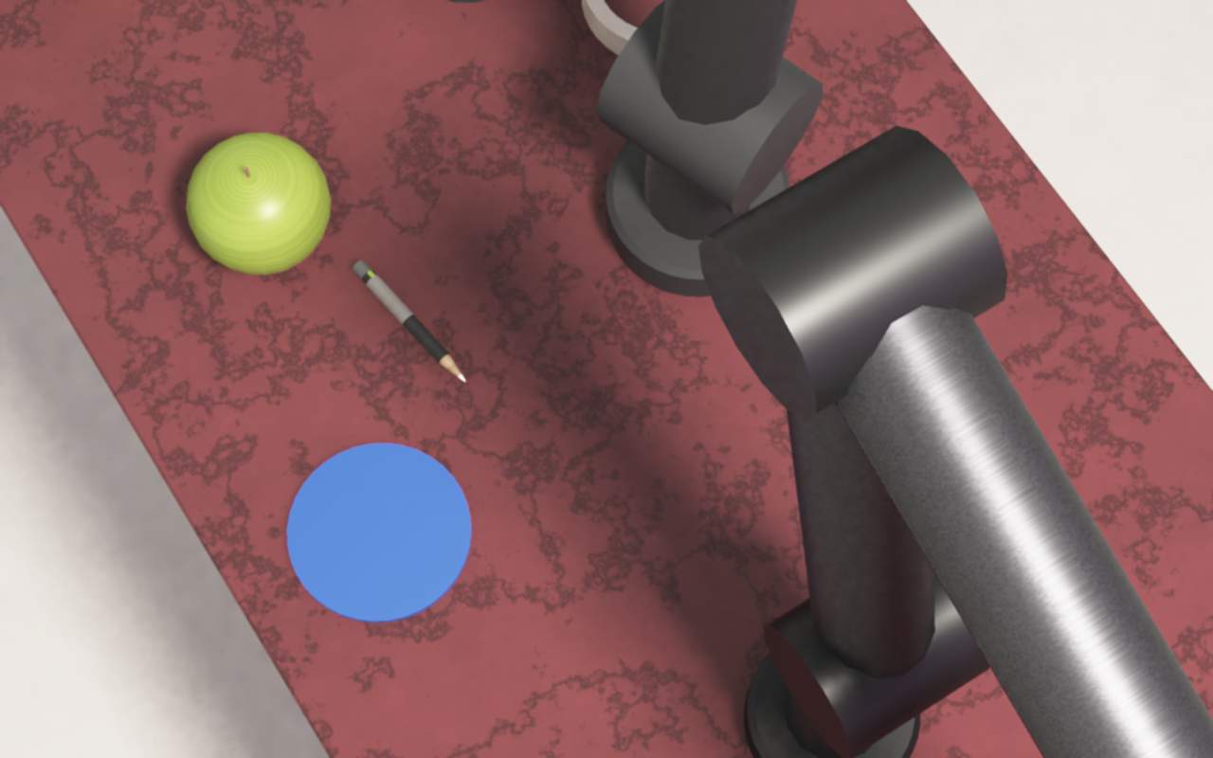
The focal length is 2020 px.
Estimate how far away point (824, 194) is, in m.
0.657
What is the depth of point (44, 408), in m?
1.836
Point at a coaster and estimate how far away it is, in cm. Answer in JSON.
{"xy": [379, 532], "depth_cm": 113.5}
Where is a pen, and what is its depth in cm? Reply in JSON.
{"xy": [406, 316], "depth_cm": 117.3}
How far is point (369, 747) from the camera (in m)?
1.099
